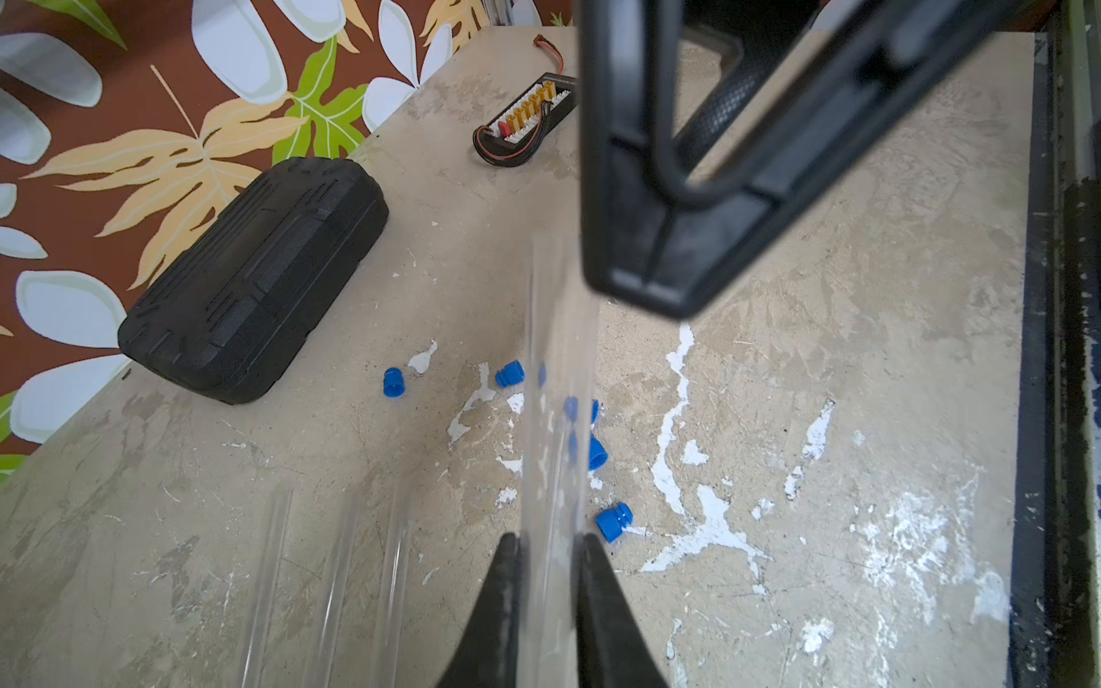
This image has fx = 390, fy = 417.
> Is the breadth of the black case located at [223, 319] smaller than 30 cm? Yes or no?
yes
